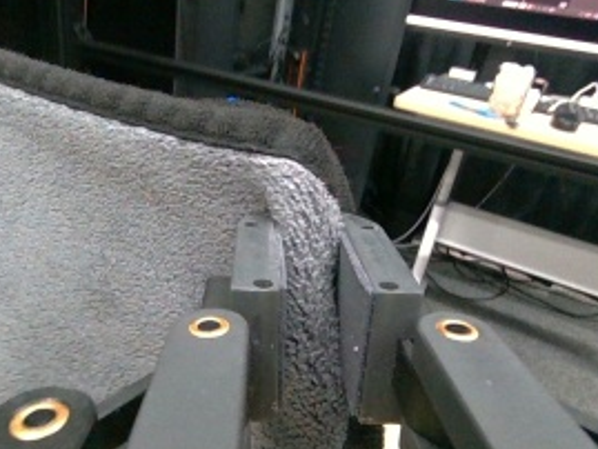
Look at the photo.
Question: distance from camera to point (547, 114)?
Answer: About 117.8 centimeters.

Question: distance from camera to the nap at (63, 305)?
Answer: About 12.2 centimeters.

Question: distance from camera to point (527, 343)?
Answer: About 159.6 centimeters.

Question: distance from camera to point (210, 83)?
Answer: About 113.8 centimeters.

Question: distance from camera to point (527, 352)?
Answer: About 155.8 centimeters.

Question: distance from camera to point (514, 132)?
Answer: About 98.9 centimeters.

